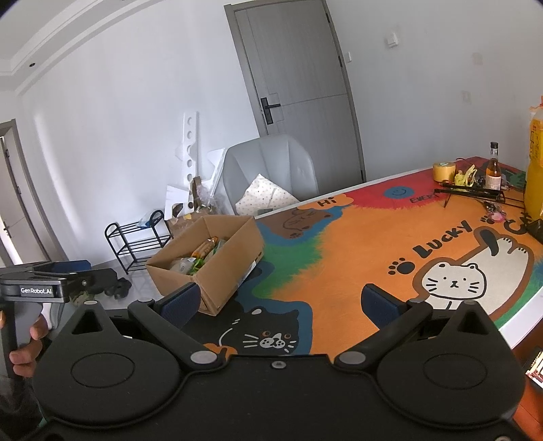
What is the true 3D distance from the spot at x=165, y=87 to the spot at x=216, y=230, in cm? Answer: It's about 184 cm.
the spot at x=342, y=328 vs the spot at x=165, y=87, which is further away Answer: The spot at x=165, y=87 sits farther back.
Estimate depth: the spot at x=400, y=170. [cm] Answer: Estimated at 166 cm.
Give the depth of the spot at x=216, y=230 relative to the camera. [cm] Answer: It's about 61 cm away.
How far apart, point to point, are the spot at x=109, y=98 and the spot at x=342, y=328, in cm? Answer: It comes to 246 cm.
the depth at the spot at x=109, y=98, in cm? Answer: I'd estimate 170 cm.
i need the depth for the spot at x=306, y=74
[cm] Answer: Maybe 191 cm.
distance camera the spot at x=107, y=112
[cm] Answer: Around 174 cm.
